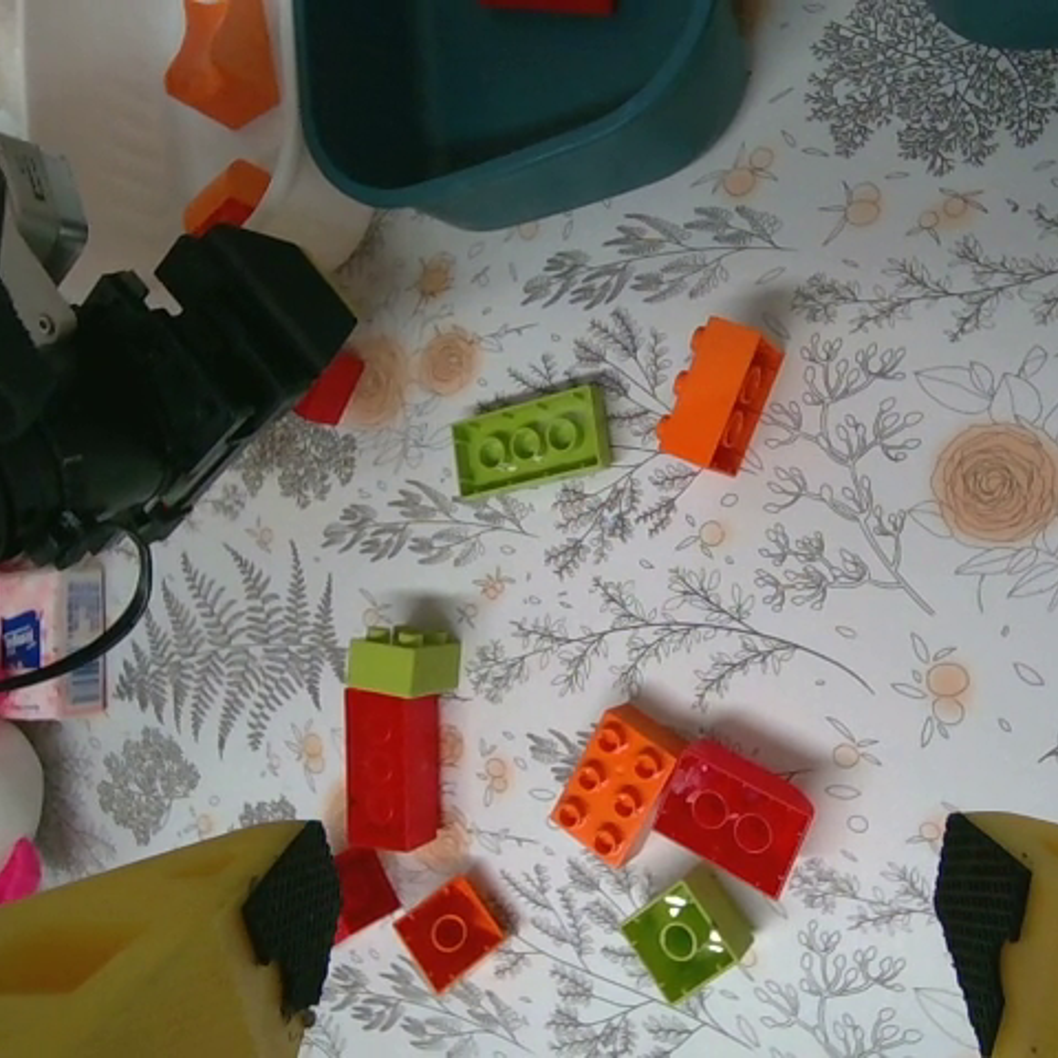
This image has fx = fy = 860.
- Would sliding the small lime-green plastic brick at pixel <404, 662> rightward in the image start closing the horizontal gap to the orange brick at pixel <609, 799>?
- Yes
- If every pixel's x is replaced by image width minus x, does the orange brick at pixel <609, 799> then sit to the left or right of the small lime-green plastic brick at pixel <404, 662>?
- Left
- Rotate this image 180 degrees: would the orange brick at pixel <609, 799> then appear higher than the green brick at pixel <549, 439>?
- Yes
